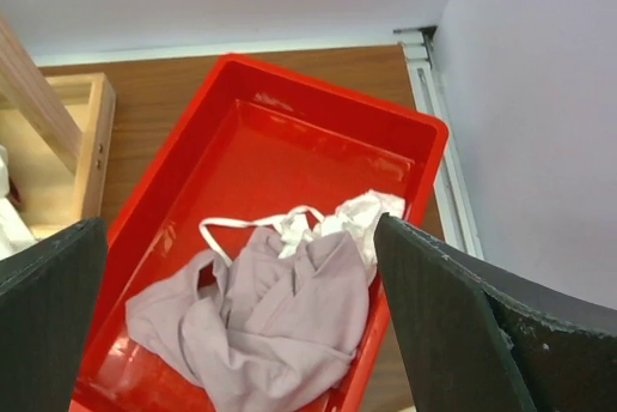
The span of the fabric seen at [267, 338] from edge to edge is 8.4 in.
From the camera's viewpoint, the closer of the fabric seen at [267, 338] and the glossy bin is the fabric.
